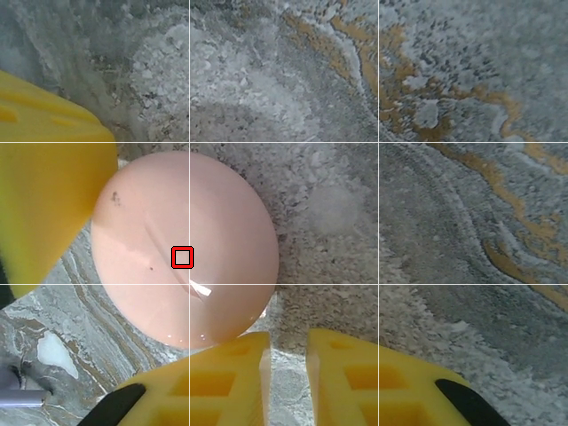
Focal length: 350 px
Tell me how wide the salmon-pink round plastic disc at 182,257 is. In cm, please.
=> 4.5 cm
